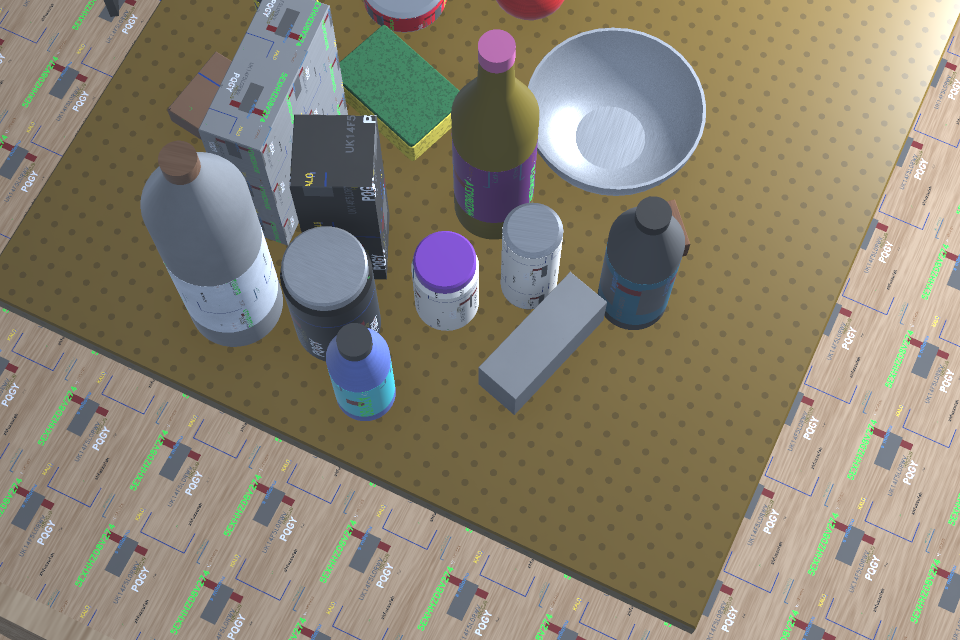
1. Which of the bowl at <617, 111> and the jar at <328, 286> is at the greater distance from the camera?
[1] the jar
[2] the bowl
[2]
2. I need to know which is nearer the camera, the point at <519, 185> or the point at <79, 501>.
[1] the point at <519, 185>
[2] the point at <79, 501>
[1]
3. From where this photo was taken, how far away is the bottle at <641, 264>?
[1] 2.19 m
[2] 1.35 m
[2]
4. Give me the range from the camera to the point at <547, 79>.
[1] 0.80 m
[2] 1.53 m
[2]
